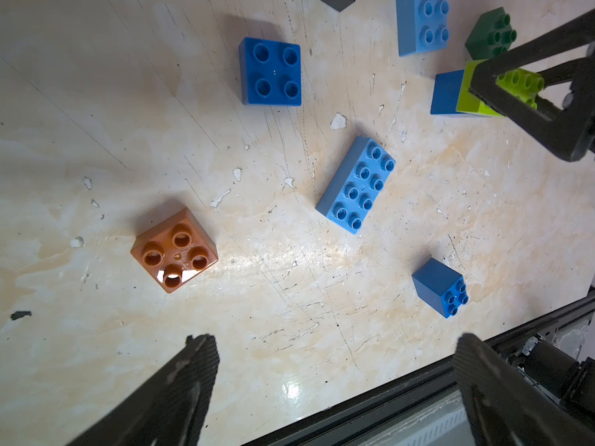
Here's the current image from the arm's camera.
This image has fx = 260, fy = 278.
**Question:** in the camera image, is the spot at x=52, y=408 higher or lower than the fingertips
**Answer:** lower

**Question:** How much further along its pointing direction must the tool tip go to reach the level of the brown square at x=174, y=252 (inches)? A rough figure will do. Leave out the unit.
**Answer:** 2

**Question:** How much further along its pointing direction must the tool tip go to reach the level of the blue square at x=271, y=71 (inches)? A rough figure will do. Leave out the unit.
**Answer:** 4

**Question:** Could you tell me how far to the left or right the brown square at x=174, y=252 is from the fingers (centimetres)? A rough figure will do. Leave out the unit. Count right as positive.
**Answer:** -9

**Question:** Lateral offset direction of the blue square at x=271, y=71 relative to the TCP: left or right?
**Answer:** left

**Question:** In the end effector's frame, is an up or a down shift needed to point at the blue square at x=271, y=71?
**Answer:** up

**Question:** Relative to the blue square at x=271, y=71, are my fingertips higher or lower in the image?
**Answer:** lower

